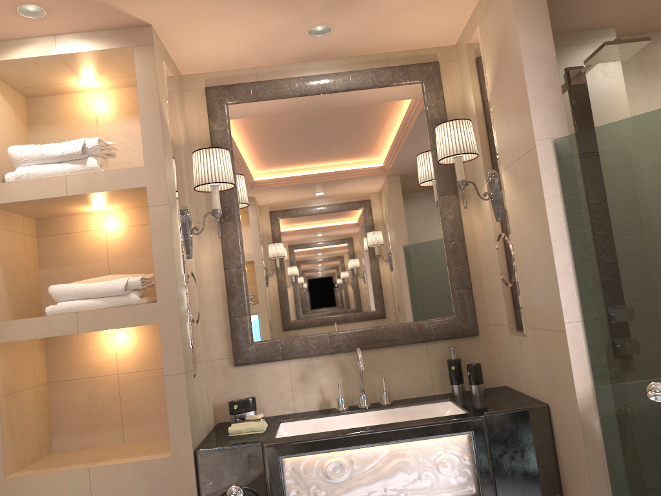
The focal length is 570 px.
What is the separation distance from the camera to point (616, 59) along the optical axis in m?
2.48

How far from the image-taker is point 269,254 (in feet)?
8.70

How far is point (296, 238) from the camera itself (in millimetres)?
2661

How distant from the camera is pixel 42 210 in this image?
93.2 inches

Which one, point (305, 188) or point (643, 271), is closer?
point (305, 188)

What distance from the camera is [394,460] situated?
208 centimetres

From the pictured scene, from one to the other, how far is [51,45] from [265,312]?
4.59 feet

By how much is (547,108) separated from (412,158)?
0.80 metres

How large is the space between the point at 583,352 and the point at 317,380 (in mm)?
1177

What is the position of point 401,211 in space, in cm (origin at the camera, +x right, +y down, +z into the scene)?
(33, -17, 268)

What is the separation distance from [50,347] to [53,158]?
838 mm

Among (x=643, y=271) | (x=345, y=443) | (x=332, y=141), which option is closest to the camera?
(x=345, y=443)

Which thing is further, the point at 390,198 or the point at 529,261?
the point at 390,198

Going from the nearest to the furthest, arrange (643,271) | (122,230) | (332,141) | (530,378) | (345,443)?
(345,443) → (530,378) → (122,230) → (332,141) → (643,271)

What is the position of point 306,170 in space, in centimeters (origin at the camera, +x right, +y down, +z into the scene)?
(-11, -37, 270)

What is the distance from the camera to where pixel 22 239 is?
7.92 ft

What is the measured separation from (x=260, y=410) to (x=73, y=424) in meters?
0.80

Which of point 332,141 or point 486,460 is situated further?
point 332,141

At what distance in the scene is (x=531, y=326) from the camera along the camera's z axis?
2230 millimetres

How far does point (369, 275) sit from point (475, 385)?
0.67 m

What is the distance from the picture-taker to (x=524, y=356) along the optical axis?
235 cm

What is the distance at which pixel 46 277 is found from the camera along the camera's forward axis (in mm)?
2519

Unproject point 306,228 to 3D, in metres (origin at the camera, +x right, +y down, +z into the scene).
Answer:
(-0.11, -0.09, 2.67)
